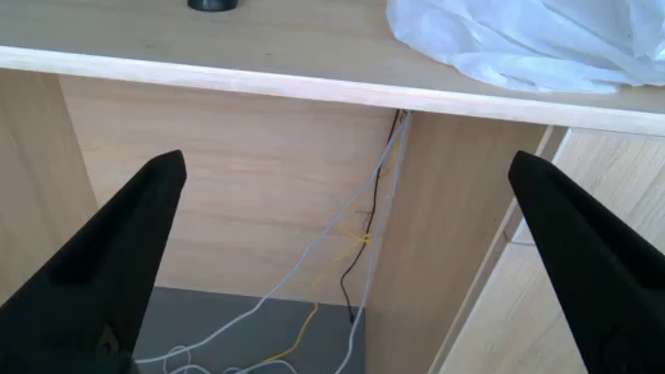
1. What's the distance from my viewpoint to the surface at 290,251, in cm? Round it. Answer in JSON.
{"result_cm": 108}
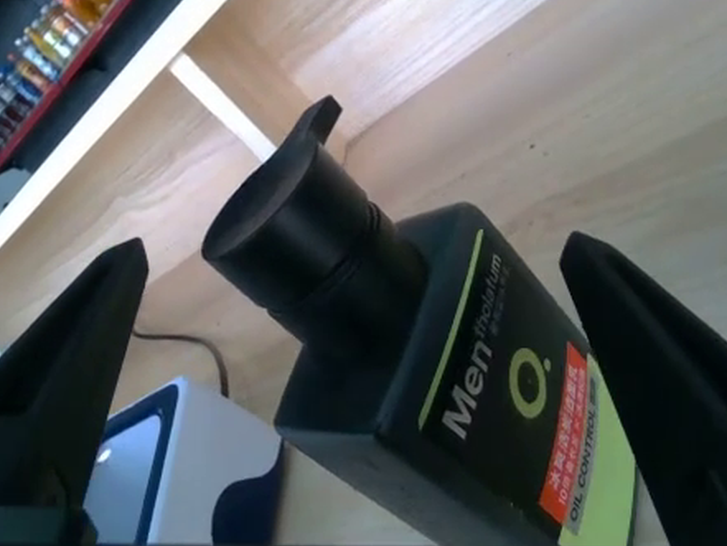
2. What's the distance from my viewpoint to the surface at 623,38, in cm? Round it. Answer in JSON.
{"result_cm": 31}
